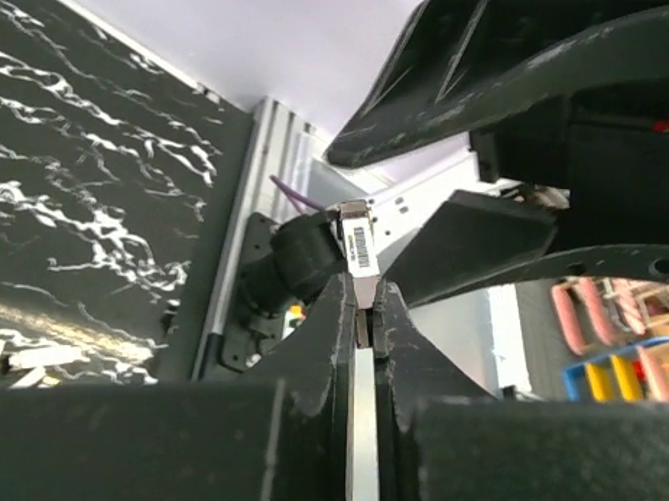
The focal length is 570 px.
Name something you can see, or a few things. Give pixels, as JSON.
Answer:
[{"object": "barcode label", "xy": [360, 246]}]

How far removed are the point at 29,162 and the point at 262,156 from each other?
28.9 centimetres

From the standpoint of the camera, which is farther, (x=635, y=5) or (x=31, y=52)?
(x=31, y=52)

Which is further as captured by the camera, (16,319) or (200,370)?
(200,370)

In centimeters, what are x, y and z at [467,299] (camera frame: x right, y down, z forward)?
(22.8, 8.4, 95.7)

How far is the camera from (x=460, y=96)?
0.561ft

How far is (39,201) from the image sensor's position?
0.53m

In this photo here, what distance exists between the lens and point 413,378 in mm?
82

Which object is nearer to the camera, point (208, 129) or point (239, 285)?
point (239, 285)

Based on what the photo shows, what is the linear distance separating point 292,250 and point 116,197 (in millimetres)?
192

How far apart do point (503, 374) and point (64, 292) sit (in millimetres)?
671

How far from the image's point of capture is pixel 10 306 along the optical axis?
0.48 m

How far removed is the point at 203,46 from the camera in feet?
2.47

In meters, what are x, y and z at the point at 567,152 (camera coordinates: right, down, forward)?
(0.093, -0.039, 0.217)

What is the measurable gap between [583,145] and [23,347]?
0.45 meters

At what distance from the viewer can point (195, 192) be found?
65.7 cm

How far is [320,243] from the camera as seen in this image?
545 millimetres

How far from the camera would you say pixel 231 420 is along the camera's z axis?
3.4 cm
